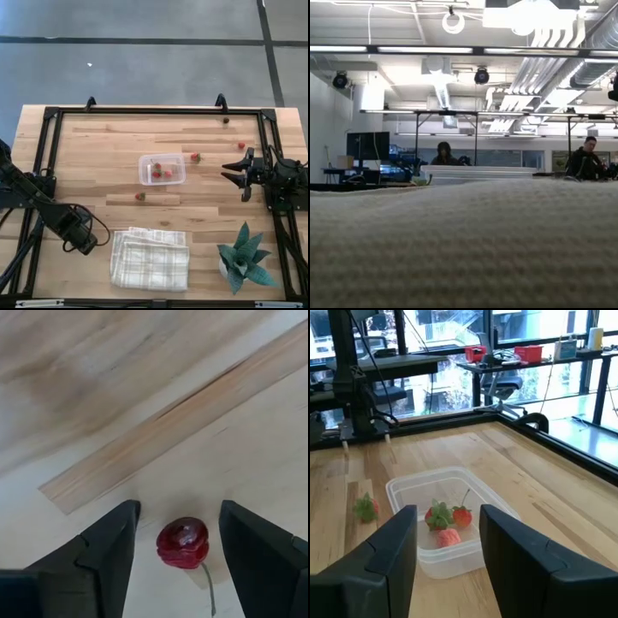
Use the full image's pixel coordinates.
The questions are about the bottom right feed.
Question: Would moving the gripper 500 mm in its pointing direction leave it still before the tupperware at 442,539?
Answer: Nope.

